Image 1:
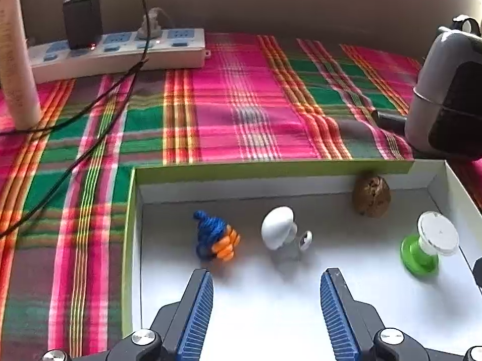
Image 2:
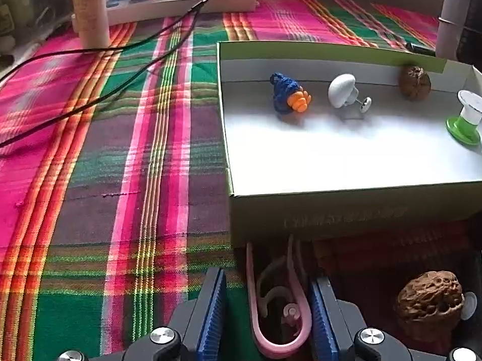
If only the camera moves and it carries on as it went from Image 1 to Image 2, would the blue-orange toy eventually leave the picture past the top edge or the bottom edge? the top edge
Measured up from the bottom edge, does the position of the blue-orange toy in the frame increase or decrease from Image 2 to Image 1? decrease
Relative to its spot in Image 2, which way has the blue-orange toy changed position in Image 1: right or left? left
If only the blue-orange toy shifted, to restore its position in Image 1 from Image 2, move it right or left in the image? left
